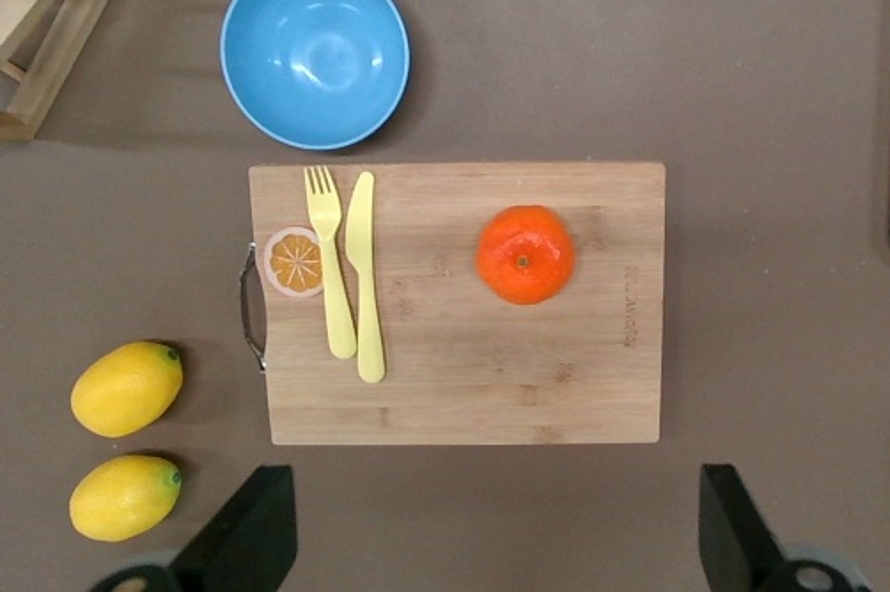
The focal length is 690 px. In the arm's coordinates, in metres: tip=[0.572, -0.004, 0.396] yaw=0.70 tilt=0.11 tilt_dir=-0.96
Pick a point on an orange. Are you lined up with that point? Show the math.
Orange: at (527, 256)
Spot straight below the gripper: (533, 210)
Offset right in the image ≈ -0.004 m
Offset up in the image ≈ -0.028 m
Image right, in the arm's axes = (cos(yaw), sin(yaw)) = (cos(0.70), sin(0.70)) = (0.765, 0.644)
Image up, in the arm's axes = (-sin(yaw), cos(yaw)) = (-0.644, 0.765)
Move = offset right × image right + offset up × image up = -0.004 × (0.765, 0.644) + (-0.028) × (-0.644, 0.765) = (0.015, -0.024) m
Target = tip + move = (0.572, -0.004) + (0.015, -0.024) = (0.587, -0.028) m
Distance to move = √(0.015² + (-0.024)²) = 0.028 m
Lined up (within 0.02 m)? 0.028 ≥ 0.02, so no
